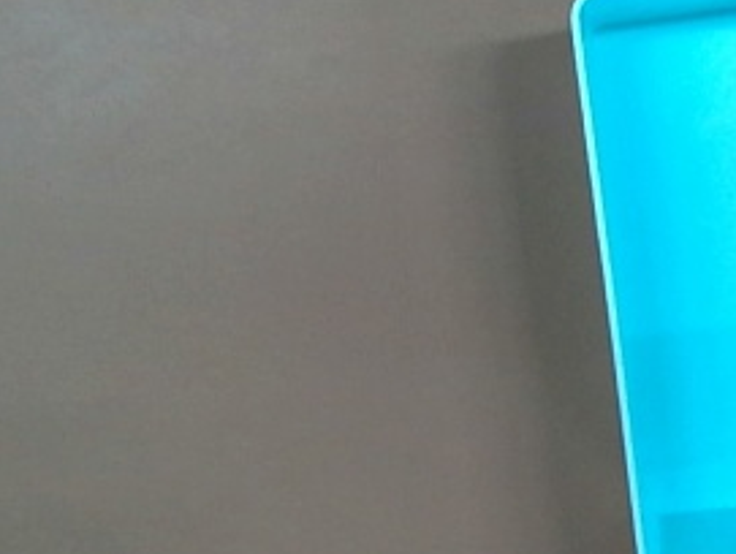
Q1. What distance is the spot at pixel (691, 544) from the camera at?
A1. The depth is 58.4 centimetres.

Q2. In three-dimensional space, how far apart are the spot at pixel (139, 506) and the spot at pixel (286, 281)?
A2. It comes to 17.7 centimetres.

Q3. Estimate the camera's range to the spot at pixel (245, 419).
A3. 67.1 centimetres from the camera.

